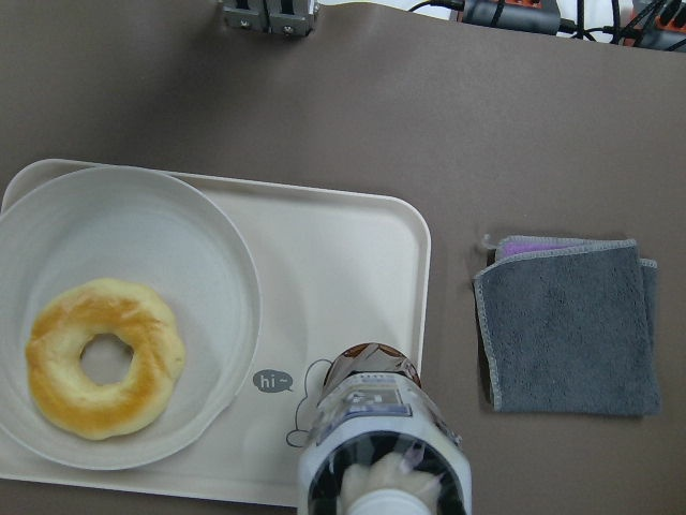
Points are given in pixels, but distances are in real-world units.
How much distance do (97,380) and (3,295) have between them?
8.8 centimetres

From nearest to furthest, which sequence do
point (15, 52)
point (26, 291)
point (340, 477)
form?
point (340, 477)
point (26, 291)
point (15, 52)

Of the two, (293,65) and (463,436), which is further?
(293,65)

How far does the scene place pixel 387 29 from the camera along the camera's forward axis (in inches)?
15.55

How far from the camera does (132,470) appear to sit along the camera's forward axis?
34.9cm

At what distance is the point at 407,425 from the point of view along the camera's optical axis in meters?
0.20

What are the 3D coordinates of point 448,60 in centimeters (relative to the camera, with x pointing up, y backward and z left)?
(15.5, -39.5, -8.3)

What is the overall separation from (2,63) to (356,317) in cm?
33.2

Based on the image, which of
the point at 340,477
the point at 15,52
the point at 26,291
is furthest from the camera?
the point at 15,52

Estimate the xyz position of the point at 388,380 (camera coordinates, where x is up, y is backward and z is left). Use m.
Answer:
(-0.064, -0.256, -0.023)

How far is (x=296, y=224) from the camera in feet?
1.23

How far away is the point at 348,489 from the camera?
18.6 cm

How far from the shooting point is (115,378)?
0.35m

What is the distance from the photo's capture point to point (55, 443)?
0.34 meters

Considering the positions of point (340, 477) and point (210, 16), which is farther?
point (210, 16)

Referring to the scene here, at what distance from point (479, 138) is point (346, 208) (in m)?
0.12

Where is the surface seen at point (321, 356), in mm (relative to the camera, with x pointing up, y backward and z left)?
(-74, -364, 17)

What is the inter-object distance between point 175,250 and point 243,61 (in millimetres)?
156

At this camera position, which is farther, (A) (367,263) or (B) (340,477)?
(A) (367,263)

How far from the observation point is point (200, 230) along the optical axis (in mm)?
364

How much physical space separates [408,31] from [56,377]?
360 millimetres

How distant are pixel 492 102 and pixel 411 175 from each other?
89mm

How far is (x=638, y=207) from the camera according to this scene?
1.275 feet
